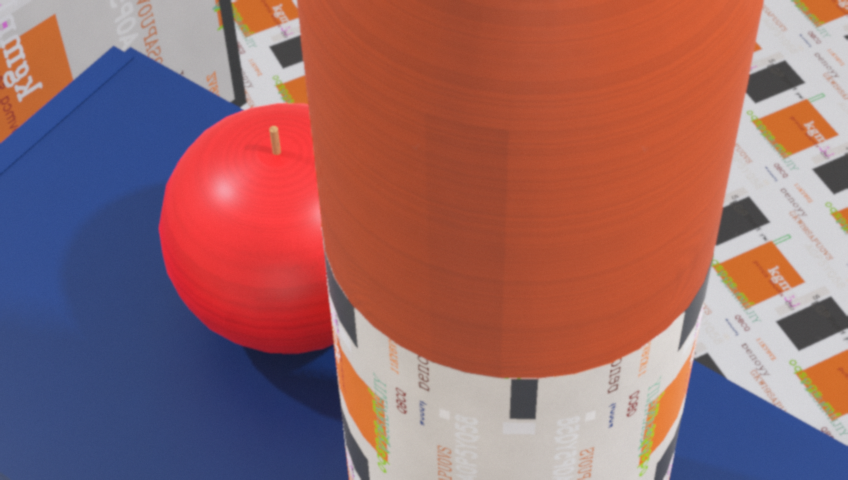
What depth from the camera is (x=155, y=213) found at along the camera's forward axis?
0.568 meters

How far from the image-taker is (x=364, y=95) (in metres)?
0.289

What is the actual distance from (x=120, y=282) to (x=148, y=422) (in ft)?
0.187

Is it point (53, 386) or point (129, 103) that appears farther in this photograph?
point (129, 103)

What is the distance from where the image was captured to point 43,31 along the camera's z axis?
2.736ft

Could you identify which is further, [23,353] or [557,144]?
[23,353]

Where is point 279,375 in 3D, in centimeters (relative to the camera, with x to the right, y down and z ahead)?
(-4.6, 4.3, 52.6)

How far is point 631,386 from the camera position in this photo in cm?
35.4

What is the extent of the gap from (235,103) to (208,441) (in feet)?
1.653

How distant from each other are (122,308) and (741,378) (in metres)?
1.530

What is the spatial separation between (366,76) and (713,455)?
25.9 centimetres

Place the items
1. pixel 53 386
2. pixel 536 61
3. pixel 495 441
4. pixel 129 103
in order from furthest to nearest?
1. pixel 129 103
2. pixel 53 386
3. pixel 495 441
4. pixel 536 61

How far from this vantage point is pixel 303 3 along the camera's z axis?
29.7 centimetres

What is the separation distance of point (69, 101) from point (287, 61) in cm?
174.0

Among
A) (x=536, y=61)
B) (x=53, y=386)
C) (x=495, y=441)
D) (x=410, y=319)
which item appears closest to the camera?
(x=536, y=61)

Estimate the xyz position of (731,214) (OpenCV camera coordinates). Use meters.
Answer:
(0.402, -0.033, 2.142)

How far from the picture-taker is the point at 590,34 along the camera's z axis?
27.2cm

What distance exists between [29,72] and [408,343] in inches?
21.67

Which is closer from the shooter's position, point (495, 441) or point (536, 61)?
point (536, 61)

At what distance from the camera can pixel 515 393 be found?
34.4 cm

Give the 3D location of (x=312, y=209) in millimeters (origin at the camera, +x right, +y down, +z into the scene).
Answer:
(-33, -9, 480)

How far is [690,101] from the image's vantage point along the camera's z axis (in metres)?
0.286

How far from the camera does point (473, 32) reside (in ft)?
0.895
